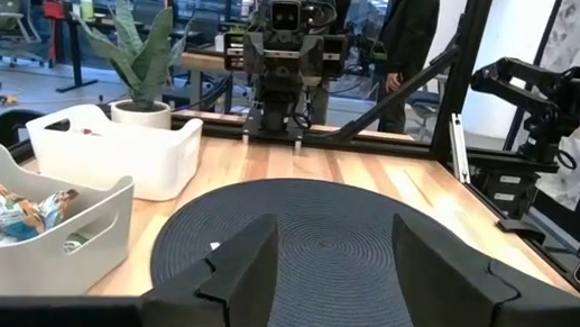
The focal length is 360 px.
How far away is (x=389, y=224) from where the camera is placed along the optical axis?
1.612 feet

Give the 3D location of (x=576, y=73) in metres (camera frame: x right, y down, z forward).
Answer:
(0.591, -0.186, 0.720)

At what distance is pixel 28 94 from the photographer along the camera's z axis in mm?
3966

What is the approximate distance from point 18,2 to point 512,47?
550.2 centimetres

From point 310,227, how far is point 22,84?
5.044m

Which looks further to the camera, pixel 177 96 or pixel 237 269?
pixel 177 96

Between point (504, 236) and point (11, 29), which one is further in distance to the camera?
point (11, 29)

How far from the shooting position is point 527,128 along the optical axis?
2.708ft

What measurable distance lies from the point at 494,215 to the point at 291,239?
350mm

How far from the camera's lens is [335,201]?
0.540m

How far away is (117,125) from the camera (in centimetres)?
58.6

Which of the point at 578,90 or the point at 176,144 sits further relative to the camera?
the point at 578,90

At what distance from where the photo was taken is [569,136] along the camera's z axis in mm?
771

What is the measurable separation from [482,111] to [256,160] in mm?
3840

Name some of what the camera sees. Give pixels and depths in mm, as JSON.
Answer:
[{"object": "dark jacket", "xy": [410, 18], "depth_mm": 2529}]

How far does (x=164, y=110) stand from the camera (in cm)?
62.7

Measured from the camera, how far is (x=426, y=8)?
8.281 ft

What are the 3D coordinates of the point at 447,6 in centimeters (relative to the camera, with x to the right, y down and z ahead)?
(155.1, -154.9, 351.3)
